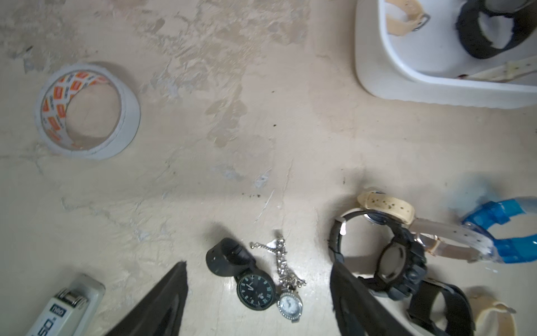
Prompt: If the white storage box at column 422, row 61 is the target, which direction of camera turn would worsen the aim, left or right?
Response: left

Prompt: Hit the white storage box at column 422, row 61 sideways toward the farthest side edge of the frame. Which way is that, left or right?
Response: left

